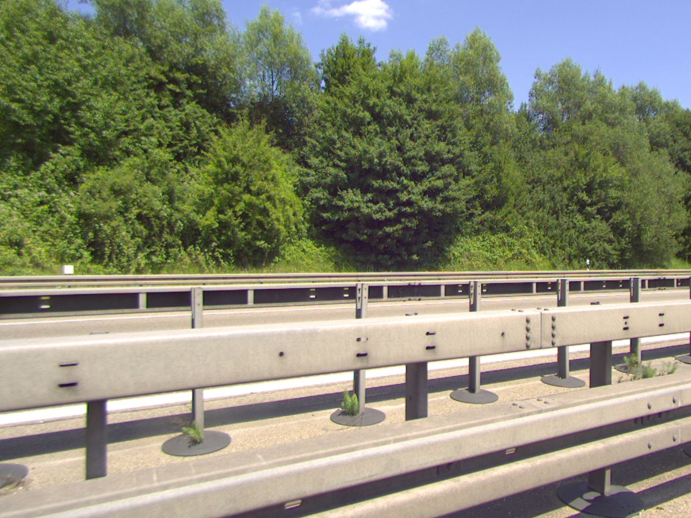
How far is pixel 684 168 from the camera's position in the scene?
40.2m

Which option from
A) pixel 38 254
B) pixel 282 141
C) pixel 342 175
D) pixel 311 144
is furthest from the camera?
pixel 282 141

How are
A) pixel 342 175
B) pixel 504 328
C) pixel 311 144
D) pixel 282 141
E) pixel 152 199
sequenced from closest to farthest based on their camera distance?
pixel 504 328 < pixel 152 199 < pixel 342 175 < pixel 311 144 < pixel 282 141

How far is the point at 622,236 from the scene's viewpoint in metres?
32.7

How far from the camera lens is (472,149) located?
93.4ft

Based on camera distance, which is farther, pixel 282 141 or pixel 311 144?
pixel 282 141

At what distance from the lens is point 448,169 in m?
26.6

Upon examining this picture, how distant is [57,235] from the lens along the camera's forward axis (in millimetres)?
21835

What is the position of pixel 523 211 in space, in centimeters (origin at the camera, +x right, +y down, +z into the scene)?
(1123, -285, 3146)

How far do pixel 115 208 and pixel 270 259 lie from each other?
6732 millimetres

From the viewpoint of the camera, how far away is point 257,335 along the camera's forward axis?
30.4ft

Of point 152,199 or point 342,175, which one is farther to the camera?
point 342,175

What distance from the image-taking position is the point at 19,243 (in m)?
20.8

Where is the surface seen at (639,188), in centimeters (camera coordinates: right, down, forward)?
(1973, -453, 3262)

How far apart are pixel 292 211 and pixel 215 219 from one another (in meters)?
4.84

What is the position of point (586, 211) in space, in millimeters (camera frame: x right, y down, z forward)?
(16270, -3060, 33177)

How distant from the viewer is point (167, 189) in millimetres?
22658

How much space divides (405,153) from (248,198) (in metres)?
7.85

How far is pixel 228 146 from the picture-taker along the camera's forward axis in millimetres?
23322

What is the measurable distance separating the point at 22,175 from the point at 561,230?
29.0m

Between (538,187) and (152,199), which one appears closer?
(152,199)

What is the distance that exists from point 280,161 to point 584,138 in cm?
2241

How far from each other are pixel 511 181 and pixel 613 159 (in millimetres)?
14092
